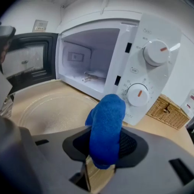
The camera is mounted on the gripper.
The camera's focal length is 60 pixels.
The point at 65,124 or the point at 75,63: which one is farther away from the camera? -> The point at 75,63.
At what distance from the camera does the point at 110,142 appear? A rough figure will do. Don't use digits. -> Six centimetres.
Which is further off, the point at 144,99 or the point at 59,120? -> The point at 59,120.
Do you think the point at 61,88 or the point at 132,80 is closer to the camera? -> The point at 132,80.
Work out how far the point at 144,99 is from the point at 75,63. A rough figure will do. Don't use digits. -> Forty-three centimetres.
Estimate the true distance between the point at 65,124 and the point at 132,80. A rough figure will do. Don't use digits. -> Eighteen centimetres.
